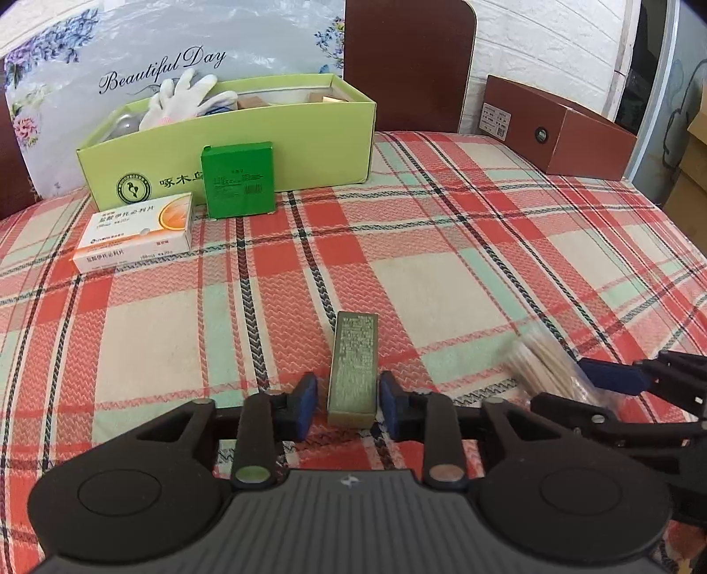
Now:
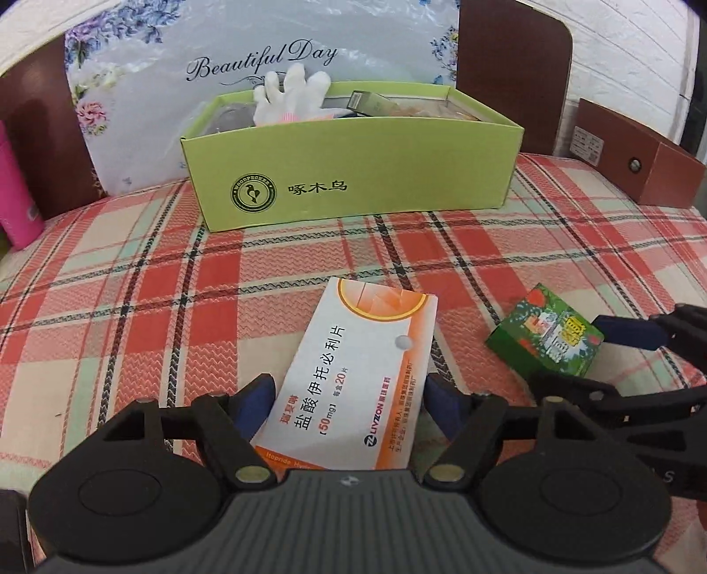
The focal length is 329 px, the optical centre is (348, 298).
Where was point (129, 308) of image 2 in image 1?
[42, 290]
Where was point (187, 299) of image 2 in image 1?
[80, 279]
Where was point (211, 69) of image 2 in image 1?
[118, 82]
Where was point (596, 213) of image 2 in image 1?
[485, 182]
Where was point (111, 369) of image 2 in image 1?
[25, 338]
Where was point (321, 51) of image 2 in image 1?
[211, 55]
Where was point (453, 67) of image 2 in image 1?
[339, 55]
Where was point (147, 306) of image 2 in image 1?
[54, 288]
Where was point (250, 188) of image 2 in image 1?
[130, 185]
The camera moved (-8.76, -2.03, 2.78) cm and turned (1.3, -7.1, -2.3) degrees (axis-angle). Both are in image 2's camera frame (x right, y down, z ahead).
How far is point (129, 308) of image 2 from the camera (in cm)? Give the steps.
In image 1: (42, 290)
Lens distortion: too large to triangulate
Depth by eye ≈ 20.2 cm
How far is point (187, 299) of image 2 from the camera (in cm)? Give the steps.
In image 1: (80, 279)
Lens distortion: too large to triangulate
Depth by eye ≈ 20.9 cm
